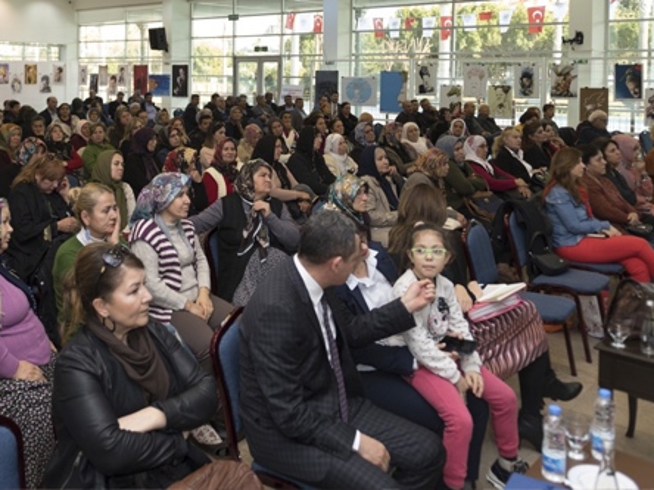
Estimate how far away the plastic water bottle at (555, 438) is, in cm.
251.0
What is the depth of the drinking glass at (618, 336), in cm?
379.3
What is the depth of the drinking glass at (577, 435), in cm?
266.6
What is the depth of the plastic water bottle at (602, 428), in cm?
260.2
